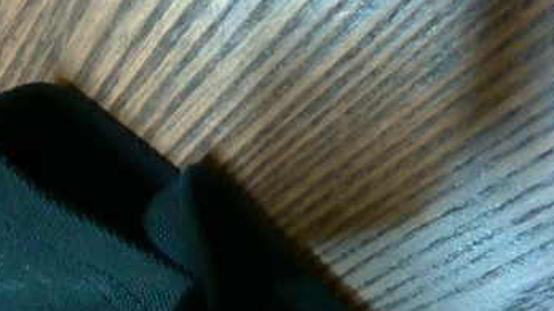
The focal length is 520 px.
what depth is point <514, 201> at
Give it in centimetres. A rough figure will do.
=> approx. 8cm
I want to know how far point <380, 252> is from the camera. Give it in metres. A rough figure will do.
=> approx. 0.10m
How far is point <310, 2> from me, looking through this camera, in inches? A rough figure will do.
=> approx. 3in
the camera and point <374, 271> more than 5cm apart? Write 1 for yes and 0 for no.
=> 1
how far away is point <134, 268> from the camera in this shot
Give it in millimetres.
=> approx. 101mm
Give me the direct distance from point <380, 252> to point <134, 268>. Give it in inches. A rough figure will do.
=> approx. 2in
